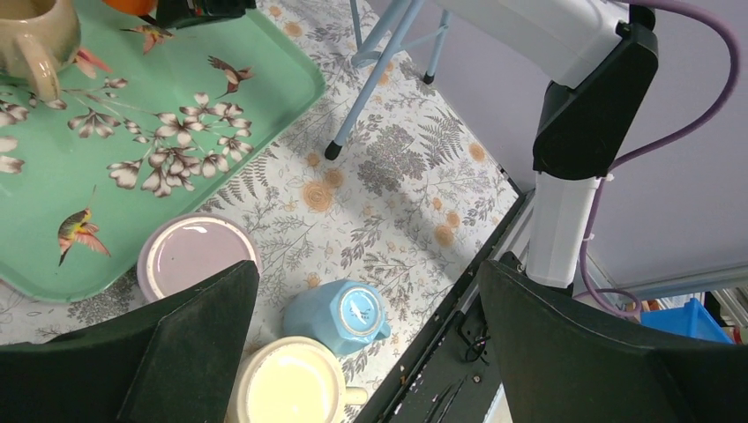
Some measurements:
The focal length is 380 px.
Prompt: Suppose the blue mug located at 336,315 is pushed on its left side, camera view. Does it slide toward the cream mug located at 40,25?
Response: no

Prompt: If the blue mug located at 336,315 and the cream mug located at 40,25 are sorted by x with reverse=True, which ends up last, the cream mug located at 40,25 or the blue mug located at 336,315?
Response: the cream mug

